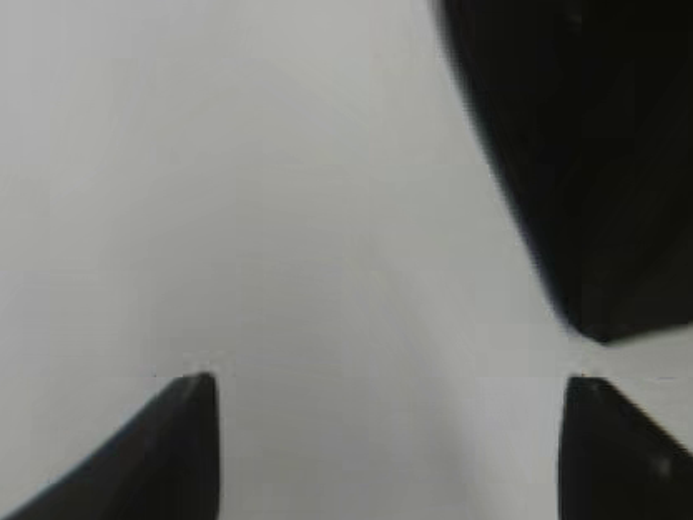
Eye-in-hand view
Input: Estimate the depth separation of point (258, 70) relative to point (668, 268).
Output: approximately 89 millimetres
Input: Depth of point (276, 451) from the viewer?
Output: approximately 264 millimetres
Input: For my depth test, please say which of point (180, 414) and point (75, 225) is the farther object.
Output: point (75, 225)
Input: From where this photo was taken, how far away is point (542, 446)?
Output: approximately 256 millimetres
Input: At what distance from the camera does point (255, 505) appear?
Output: approximately 260 millimetres
